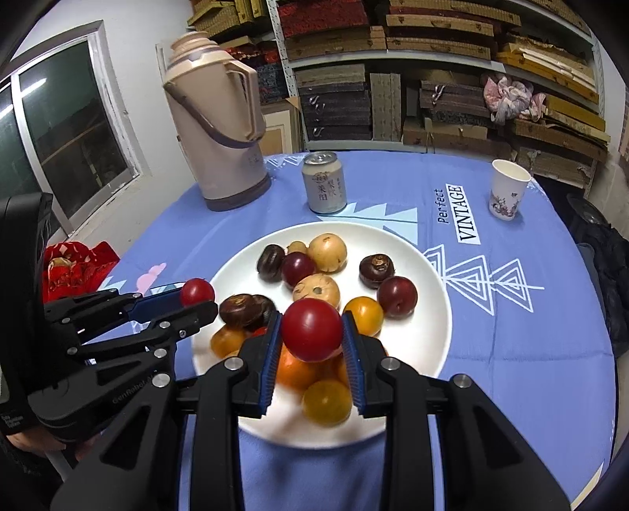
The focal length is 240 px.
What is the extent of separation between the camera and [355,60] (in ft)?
3.04

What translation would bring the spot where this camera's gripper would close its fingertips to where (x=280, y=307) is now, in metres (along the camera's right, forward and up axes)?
(-0.036, 0.138, -0.019)

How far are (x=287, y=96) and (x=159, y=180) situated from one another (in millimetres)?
924

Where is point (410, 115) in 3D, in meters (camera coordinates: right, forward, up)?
(0.652, 1.283, 0.939)

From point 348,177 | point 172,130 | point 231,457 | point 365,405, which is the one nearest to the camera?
point 231,457

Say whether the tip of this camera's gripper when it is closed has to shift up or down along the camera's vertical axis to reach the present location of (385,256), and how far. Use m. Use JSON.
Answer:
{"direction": "up", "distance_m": 0.040}

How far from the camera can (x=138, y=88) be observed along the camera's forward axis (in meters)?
0.85

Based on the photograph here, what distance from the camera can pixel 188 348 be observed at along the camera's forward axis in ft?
0.82

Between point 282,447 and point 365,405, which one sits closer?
point 365,405

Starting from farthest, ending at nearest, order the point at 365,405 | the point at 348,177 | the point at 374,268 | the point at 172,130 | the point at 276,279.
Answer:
1. the point at 172,130
2. the point at 348,177
3. the point at 276,279
4. the point at 374,268
5. the point at 365,405

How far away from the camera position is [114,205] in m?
0.98

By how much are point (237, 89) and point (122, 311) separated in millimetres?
415

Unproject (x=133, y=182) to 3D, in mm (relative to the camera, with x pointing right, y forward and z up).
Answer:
(-1025, 1067, 439)

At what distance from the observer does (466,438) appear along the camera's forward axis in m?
0.04

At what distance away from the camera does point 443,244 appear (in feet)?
0.97

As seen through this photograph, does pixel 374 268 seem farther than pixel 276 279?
No

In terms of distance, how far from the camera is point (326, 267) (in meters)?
0.27

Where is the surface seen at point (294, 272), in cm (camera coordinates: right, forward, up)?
(-1.7, 25.3, -1.4)

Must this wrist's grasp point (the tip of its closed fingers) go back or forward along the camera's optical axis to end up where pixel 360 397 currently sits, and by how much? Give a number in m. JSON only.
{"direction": "back", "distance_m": 0.060}

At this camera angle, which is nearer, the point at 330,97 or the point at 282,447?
the point at 282,447

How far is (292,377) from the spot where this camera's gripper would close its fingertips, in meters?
0.07

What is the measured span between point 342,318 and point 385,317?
134 mm

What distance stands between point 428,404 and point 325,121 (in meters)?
1.44

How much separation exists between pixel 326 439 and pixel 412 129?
4.507 ft

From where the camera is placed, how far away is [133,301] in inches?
5.52

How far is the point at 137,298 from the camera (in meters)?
0.14

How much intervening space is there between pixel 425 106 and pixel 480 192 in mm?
909
